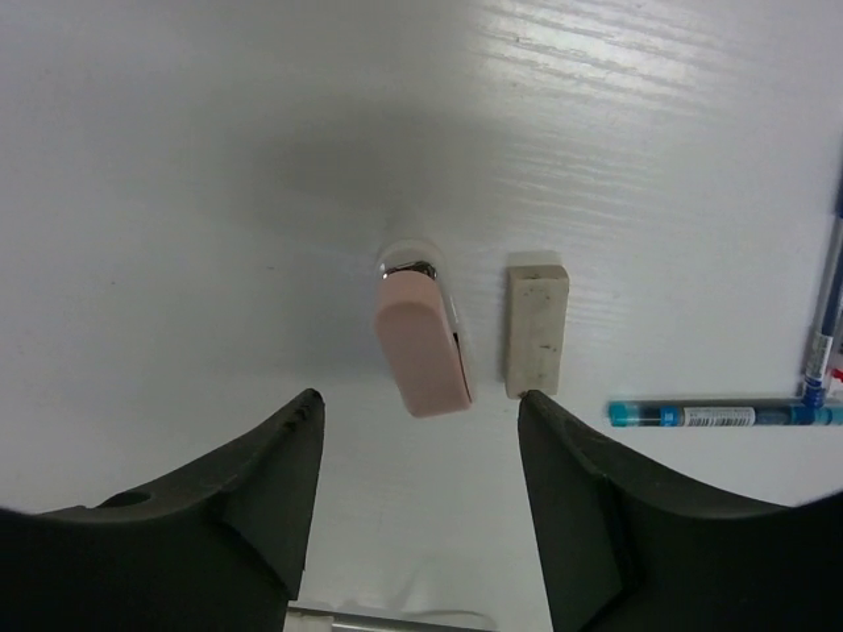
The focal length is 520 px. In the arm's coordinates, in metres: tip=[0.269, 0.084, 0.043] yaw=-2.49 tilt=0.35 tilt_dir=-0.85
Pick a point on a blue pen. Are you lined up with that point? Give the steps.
Blue pen: at (818, 348)
Going straight down, the gripper lands at: (423, 357)
Gap right in the picture ≈ 0.155 m
Gap up in the picture ≈ -0.016 m
Picture right, in the arm's axes = (cos(yaw), sin(yaw)) = (cos(-2.49), sin(-2.49)) = (-0.795, -0.606)
Picture up, in the arm's axes = (-sin(yaw), cos(yaw)) = (0.606, -0.795)
Move = gap right · picture right + gap up · picture up = 0.155 · (-0.795, -0.606) + (-0.016) · (0.606, -0.795) = (-0.133, -0.081) m
Target = tip + move = (0.269, 0.084) + (-0.133, -0.081) = (0.136, 0.003) m
Length of the move = √((-0.133)² + (-0.081)²) = 0.156 m
Lined up (within 0.02 m)? 0.156 ≥ 0.02, so no
